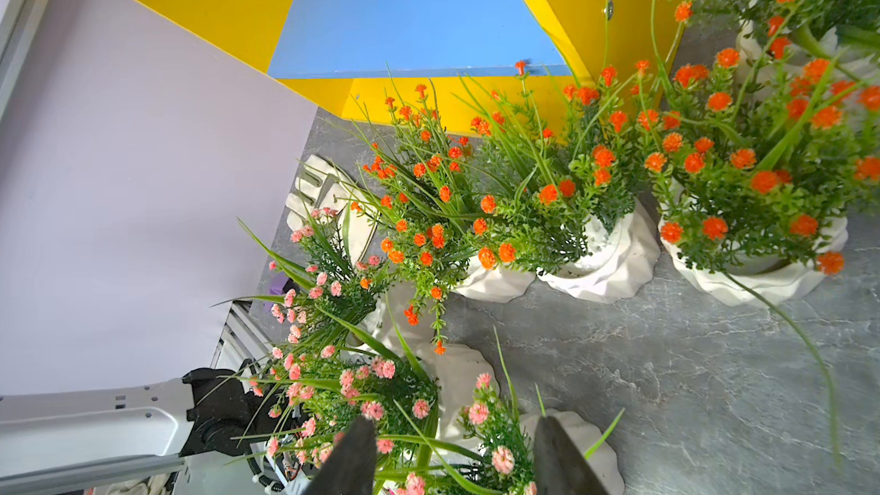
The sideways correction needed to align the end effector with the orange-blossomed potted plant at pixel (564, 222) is 6.2 cm to the right.
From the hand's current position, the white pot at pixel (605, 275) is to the right.
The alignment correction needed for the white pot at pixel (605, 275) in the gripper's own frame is 10.1 cm to the right and 5.0 cm down.
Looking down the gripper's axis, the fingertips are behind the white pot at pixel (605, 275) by 14.8 cm.
